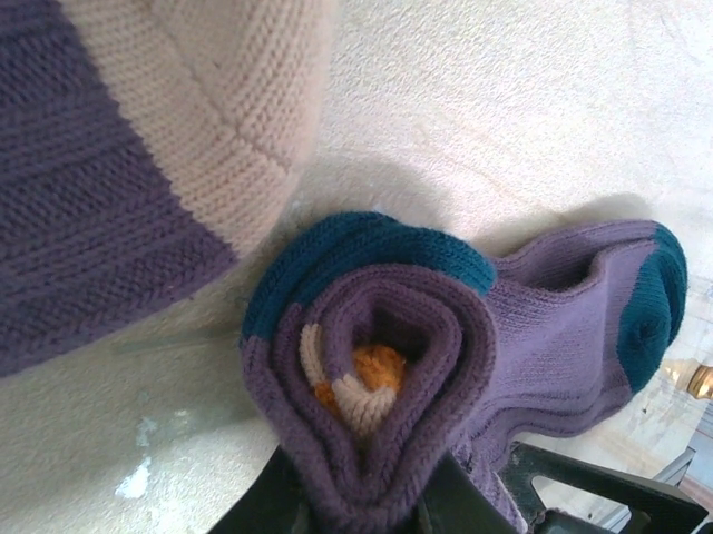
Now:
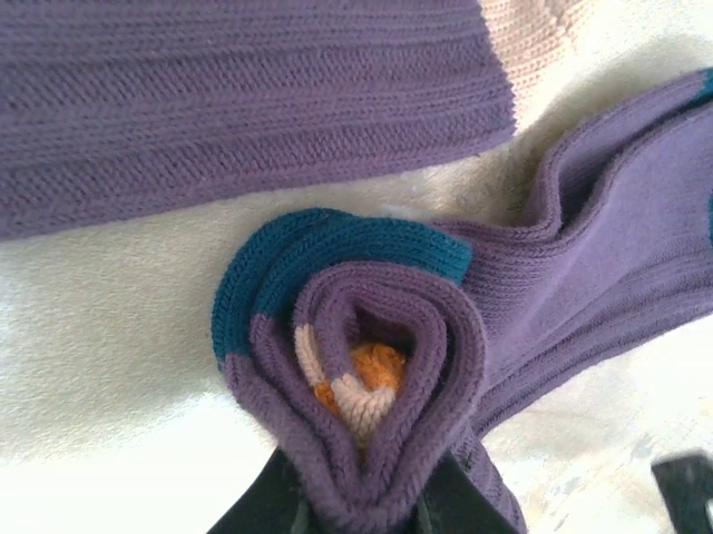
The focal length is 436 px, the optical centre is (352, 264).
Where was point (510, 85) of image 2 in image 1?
[188, 212]
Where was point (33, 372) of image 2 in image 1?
out of view
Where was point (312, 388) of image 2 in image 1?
moved
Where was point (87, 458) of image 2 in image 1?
out of view
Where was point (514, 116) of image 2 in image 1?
[223, 240]
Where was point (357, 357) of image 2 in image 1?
moved
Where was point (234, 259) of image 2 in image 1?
moved
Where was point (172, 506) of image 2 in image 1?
out of view
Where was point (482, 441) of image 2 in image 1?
hidden
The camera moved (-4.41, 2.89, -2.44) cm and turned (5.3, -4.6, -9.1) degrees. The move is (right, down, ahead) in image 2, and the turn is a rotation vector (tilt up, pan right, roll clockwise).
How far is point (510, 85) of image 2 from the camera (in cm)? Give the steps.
In image 1: (188, 212)
Lens distortion: small
With the camera's turn undone = (188, 212) rotated by (-5.3, 4.6, 9.1) degrees = (235, 232)
Disparity in x = 235 - 510 = -275 px
Pixels from centre = 235 - 352 = -117 px
Depth = (focal length * move right - pixels from centre * move ahead) / disparity = (436 * (-4.41) - (-117) * (-2.44)) / (-275) = (-1922.76 - 285.48) / (-275) = -2208.24 / (-275) = 8.0 cm
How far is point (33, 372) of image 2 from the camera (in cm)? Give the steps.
In image 1: out of view, so can't triangulate
Depth ≈ 7.9 cm
